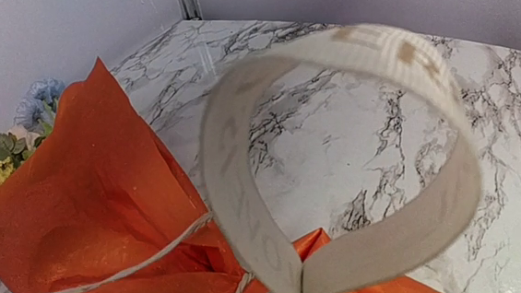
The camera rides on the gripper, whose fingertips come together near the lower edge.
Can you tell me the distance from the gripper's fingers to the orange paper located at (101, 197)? Around 210 mm
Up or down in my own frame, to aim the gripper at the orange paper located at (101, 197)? Down
